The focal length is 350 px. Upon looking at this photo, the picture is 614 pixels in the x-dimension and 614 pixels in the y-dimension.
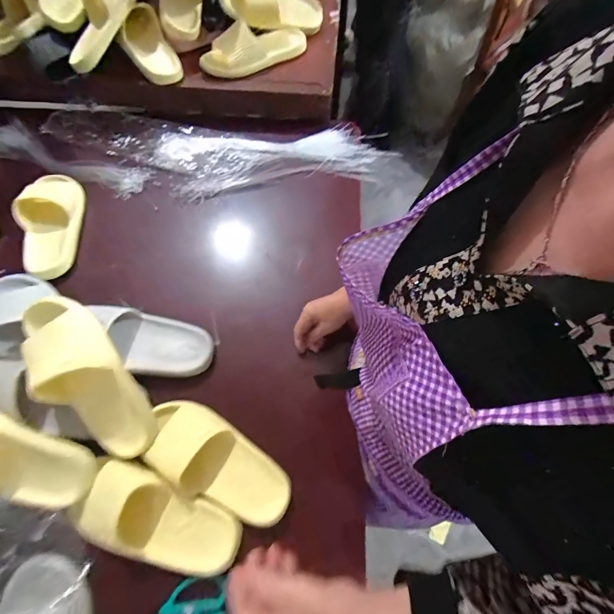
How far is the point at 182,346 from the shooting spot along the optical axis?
582 millimetres

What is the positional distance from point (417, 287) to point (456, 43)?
1790mm

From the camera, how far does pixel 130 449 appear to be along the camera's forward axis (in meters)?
0.498

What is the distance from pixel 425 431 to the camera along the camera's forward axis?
251 mm

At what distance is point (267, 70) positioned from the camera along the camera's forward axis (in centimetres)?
80.7

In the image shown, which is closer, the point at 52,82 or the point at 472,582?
the point at 472,582

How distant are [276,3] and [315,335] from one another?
0.799m

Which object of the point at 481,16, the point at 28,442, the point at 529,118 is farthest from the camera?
the point at 481,16

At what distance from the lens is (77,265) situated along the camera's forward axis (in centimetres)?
65.3

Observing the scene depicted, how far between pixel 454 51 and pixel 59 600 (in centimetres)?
208.1

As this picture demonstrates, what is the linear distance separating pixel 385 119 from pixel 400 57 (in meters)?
0.251

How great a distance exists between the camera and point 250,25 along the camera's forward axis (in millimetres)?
790

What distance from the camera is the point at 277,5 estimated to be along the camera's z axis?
0.807m

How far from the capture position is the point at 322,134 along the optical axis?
82.0 centimetres

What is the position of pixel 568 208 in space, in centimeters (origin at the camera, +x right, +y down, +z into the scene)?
(13.3, -5.0, 17.7)

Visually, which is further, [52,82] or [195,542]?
[52,82]

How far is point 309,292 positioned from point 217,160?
36.5cm

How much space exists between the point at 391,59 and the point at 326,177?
1147mm

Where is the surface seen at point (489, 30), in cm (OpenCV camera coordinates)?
(76.5, -116.0, 146.3)

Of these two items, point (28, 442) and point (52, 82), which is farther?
point (52, 82)

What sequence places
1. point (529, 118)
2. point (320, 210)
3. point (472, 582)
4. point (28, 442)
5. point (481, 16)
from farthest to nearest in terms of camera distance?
point (481, 16) → point (320, 210) → point (28, 442) → point (472, 582) → point (529, 118)

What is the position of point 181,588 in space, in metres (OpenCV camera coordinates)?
(-0.167, 0.375, 0.461)

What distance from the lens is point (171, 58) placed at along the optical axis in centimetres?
80.4
